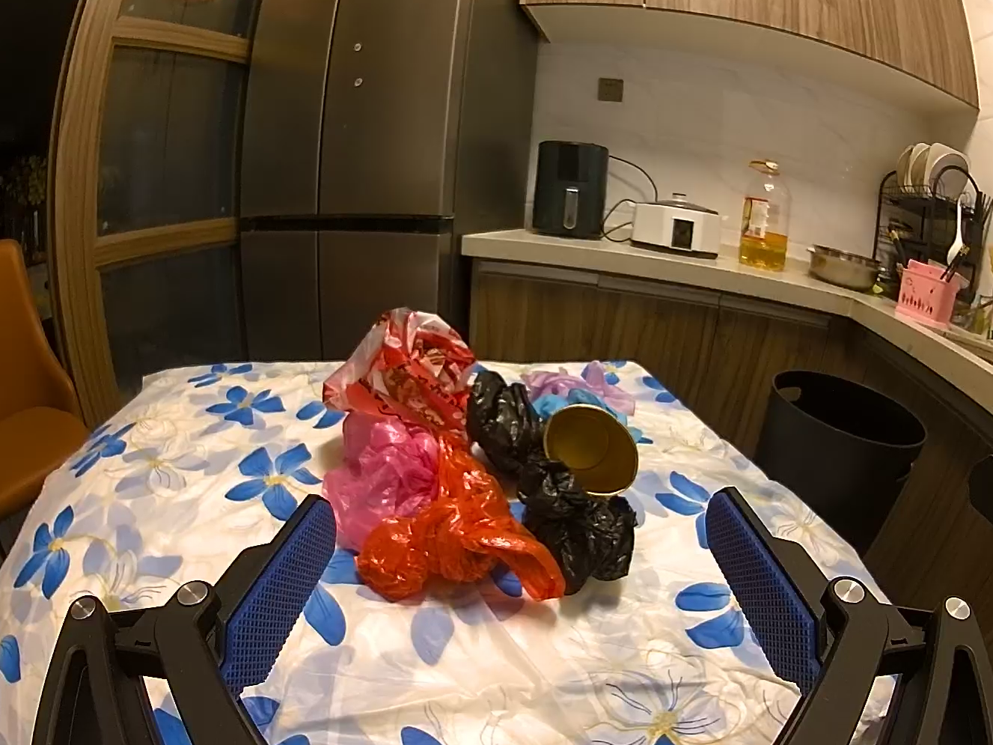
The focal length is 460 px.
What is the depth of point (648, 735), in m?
0.193
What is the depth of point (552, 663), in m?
0.233
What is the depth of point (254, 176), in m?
1.069
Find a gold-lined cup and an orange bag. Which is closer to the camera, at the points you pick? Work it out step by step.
Gold-lined cup: pixel (591, 450), depth ≈ 35.0 cm
Orange bag: pixel (445, 547), depth ≈ 25.6 cm
Depths: 25.6 < 35.0
Answer: orange bag
